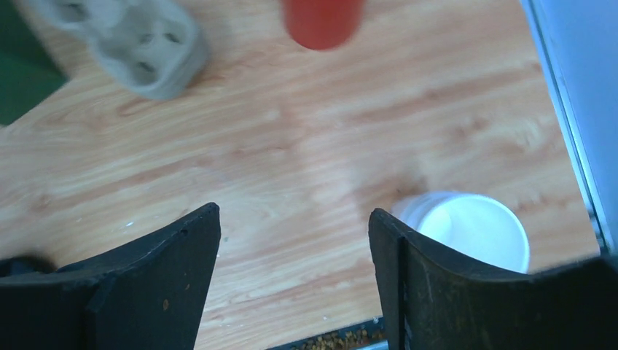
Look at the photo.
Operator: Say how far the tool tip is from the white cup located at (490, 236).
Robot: Approximately 20.5 centimetres
